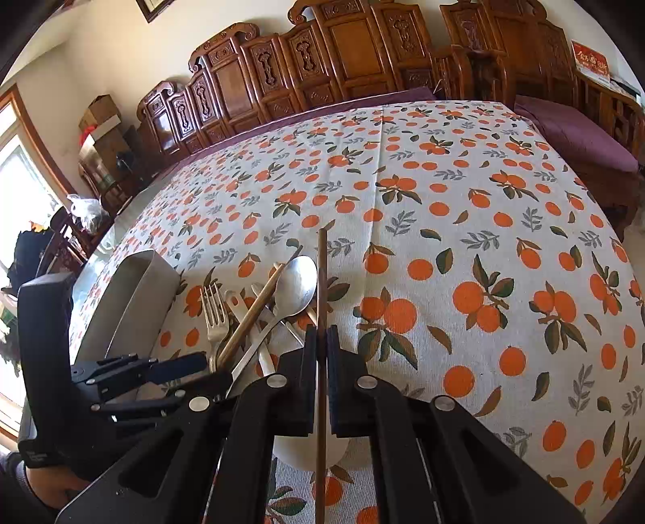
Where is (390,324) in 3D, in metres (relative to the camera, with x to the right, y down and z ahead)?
(0.050, 0.037, 0.171)

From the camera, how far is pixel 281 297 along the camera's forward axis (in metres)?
0.20

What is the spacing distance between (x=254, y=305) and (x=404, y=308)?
0.12m

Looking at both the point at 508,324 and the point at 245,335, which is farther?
the point at 245,335

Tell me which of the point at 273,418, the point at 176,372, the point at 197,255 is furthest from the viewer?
the point at 197,255

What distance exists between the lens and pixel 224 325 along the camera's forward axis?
0.714ft

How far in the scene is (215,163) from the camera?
580 millimetres

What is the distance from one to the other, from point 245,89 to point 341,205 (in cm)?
129.3

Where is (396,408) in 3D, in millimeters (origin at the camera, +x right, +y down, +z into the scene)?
(23, 42, 66)

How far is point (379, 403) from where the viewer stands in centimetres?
6.9

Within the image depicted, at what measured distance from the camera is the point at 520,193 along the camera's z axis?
0.20m

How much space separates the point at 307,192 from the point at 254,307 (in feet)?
0.58

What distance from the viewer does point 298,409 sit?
0.07 m

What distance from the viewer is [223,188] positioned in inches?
16.92

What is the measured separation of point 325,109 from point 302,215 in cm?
94.4

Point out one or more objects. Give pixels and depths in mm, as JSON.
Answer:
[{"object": "dark brown chopstick", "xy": [321, 282], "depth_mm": 142}]

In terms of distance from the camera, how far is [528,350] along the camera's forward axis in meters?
0.12

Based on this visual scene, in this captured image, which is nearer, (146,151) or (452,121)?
(452,121)
